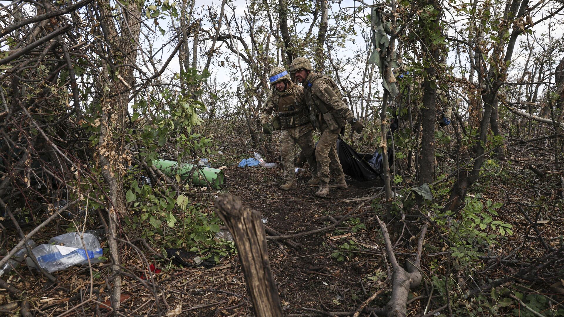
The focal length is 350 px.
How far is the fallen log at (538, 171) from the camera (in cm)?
470.3
